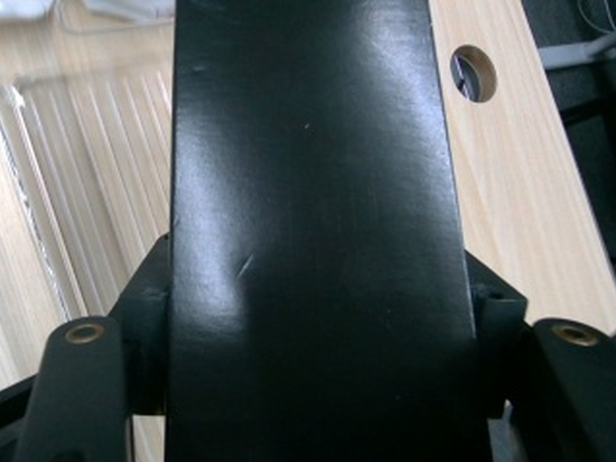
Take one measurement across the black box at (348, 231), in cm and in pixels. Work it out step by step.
Real span ≈ 5.2 cm
Opposite edges: (172, 231), (460, 231)
Span in pixels = 460 − 172 = 288 px
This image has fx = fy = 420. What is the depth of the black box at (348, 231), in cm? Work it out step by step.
Distance from the camera = focal length × real span / span in pixels = 420 × 5.2 / 288 = 7.6 cm
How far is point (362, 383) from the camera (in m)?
0.071
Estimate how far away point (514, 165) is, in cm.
34.8
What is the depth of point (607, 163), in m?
1.342
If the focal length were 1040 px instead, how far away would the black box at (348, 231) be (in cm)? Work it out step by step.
Distance from the camera = focal length × real span / span in pixels = 1040 × 5.2 / 288 = 18.8 cm
